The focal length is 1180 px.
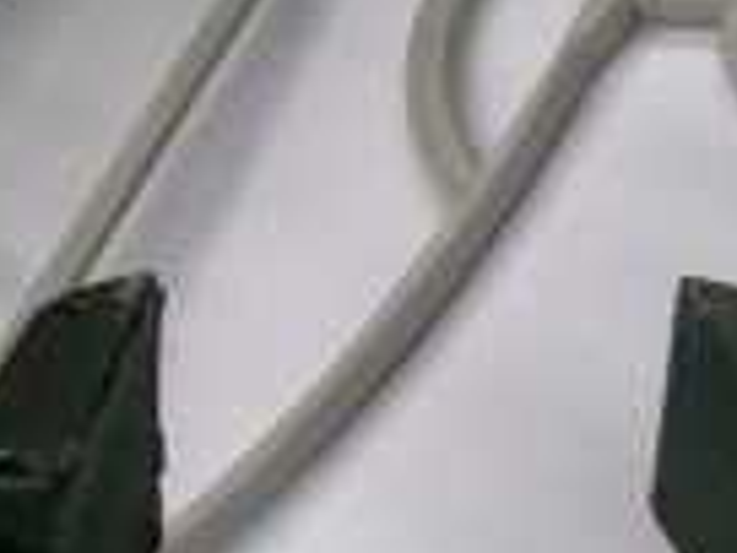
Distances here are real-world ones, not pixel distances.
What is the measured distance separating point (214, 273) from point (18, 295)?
0.211ft

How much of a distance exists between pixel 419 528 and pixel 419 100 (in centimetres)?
9.7

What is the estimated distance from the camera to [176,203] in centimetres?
29.8

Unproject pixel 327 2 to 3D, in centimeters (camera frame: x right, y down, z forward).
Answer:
(-1.1, -7.3, 31.2)

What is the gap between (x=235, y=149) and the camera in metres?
0.30

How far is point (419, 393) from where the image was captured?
0.23 m

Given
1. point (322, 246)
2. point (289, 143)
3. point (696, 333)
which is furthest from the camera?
point (289, 143)

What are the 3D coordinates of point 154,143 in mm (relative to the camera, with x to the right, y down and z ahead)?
(-57, -35, 308)

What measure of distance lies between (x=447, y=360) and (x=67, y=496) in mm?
167

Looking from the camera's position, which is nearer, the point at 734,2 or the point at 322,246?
the point at 734,2

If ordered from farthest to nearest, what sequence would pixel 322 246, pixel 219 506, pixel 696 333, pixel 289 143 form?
pixel 289 143 > pixel 322 246 > pixel 219 506 > pixel 696 333

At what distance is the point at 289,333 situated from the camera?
0.844 feet

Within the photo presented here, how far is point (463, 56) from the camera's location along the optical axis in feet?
0.91

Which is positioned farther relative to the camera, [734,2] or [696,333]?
[734,2]

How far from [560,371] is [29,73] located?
21.6 cm

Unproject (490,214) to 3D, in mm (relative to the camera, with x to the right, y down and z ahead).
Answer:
(24, -13, 241)

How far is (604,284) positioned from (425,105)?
62mm

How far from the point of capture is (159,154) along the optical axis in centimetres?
30.8

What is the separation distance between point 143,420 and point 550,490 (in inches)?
5.08

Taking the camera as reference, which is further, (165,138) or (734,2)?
(165,138)

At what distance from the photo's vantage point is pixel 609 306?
0.736 feet

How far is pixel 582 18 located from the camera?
25.5cm

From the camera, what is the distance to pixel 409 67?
0.893ft
